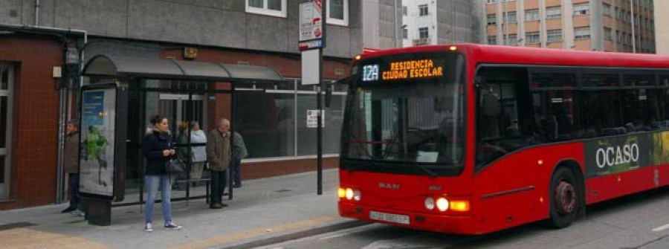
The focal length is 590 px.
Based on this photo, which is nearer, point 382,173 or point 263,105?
point 382,173

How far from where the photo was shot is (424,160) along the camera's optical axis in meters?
7.37

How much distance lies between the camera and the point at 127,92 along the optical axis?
933cm

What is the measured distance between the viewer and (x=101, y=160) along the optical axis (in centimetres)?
943

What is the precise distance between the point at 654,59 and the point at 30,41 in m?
12.1

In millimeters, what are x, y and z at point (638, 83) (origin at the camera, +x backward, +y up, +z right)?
(-10516, 729, 5414)

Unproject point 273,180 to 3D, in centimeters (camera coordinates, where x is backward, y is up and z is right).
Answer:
(-1579, -149, -162)

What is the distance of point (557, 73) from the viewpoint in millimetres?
8727

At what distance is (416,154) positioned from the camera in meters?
7.47

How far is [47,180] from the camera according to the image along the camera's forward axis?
12.0 metres

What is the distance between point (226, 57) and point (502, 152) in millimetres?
9445

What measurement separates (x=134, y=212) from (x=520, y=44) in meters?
74.9

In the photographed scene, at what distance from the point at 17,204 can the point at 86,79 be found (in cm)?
290

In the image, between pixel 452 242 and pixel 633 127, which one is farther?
pixel 633 127

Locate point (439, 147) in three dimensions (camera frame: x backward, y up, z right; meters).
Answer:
(-7.28, -0.28, 1.30)

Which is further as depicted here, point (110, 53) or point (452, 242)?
point (110, 53)

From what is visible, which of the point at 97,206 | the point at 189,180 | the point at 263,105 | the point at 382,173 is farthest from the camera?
the point at 263,105

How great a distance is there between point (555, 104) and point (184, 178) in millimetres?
6846

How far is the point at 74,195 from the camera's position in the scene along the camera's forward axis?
10.6 meters

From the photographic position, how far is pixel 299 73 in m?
17.0

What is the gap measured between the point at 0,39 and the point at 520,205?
994cm

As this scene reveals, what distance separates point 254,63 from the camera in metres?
15.9

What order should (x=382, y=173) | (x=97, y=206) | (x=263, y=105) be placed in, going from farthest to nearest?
1. (x=263, y=105)
2. (x=97, y=206)
3. (x=382, y=173)
